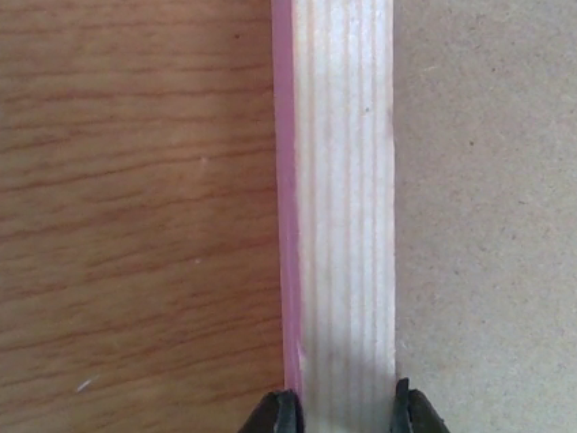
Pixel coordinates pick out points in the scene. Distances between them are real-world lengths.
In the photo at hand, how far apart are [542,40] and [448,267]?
1.86 inches

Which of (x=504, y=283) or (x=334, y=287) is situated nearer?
(x=334, y=287)

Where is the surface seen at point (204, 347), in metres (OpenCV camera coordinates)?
(-0.015, 0.024, 0.099)

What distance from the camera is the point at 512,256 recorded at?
0.103 m

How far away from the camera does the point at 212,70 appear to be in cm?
9.4

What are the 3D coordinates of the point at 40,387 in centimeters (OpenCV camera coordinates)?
(-4.3, 2.9, 9.4)

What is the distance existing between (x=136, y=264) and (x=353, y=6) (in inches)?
2.20

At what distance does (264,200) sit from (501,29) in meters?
0.055

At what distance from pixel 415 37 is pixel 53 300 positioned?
78mm

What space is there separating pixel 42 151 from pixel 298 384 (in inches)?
2.20

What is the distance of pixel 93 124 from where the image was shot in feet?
0.300

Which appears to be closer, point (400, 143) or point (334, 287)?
point (334, 287)

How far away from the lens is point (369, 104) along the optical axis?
0.073 m

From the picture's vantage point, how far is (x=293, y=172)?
0.243 ft

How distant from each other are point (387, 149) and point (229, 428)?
62mm

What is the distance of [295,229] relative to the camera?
76mm

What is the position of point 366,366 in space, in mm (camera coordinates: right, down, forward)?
(11, 22, 75)

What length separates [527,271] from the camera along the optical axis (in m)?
0.104

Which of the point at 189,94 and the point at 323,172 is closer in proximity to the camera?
the point at 323,172

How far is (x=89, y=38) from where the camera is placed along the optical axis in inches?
3.54

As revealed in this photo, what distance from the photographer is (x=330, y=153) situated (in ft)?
0.238
